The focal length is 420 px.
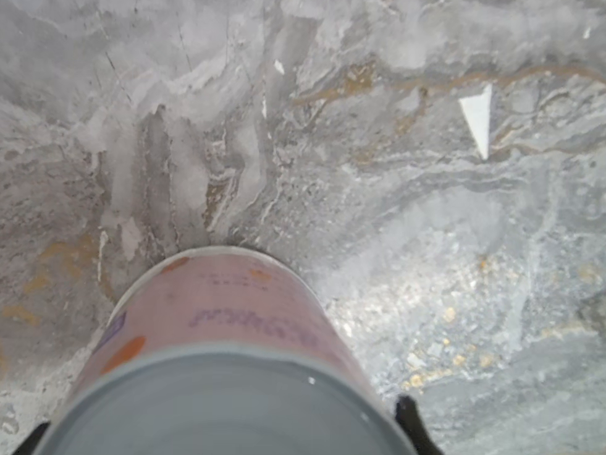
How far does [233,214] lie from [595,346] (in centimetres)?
12.5

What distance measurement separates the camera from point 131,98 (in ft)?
0.374

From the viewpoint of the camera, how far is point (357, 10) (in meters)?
0.123

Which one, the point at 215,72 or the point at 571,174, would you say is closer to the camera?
the point at 215,72

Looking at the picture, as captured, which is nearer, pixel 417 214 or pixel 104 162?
pixel 104 162

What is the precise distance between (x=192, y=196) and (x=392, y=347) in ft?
0.259

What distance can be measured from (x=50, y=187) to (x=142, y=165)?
0.095 feet

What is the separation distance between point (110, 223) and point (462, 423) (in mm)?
131

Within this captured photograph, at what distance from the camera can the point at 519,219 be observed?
14.6 centimetres

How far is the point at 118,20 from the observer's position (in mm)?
109

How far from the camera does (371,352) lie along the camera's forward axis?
144 millimetres

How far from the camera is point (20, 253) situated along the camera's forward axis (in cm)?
11.5

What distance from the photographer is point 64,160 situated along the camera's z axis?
11.3 centimetres

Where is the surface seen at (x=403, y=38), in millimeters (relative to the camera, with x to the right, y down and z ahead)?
(28, -52, 128)

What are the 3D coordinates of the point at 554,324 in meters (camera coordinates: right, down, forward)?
(0.078, 0.029, 0.155)

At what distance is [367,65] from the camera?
0.416 feet
